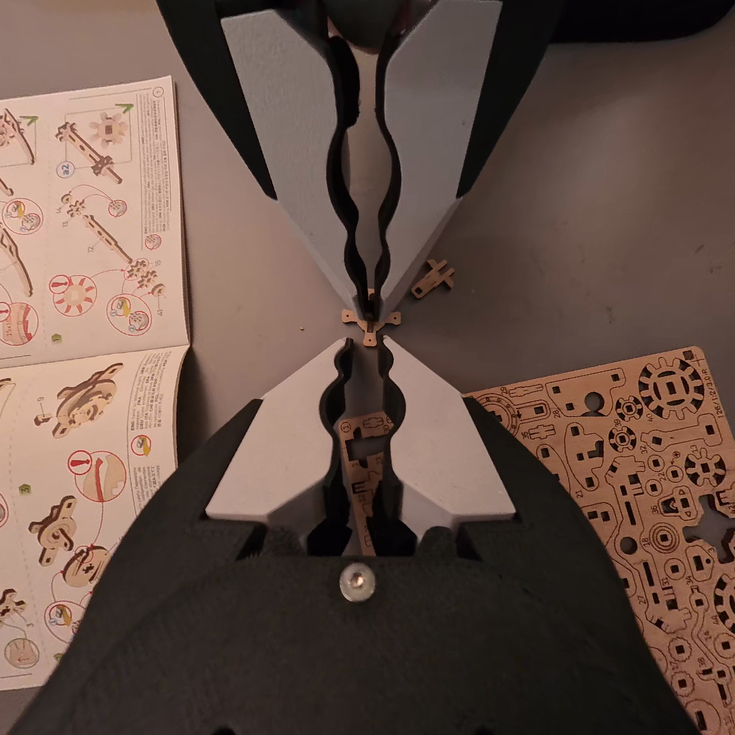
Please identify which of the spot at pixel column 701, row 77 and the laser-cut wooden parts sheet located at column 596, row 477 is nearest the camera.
The laser-cut wooden parts sheet located at column 596, row 477.
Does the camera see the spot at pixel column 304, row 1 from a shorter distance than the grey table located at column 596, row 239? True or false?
True.
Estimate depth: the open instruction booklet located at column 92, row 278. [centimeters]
15.9 cm.
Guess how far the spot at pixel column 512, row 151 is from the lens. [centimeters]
16.6 cm.
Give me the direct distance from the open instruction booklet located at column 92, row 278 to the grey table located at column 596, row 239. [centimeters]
26.1 cm.
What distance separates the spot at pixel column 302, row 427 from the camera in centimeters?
8.5 cm.
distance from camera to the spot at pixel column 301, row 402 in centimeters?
9.4 cm.
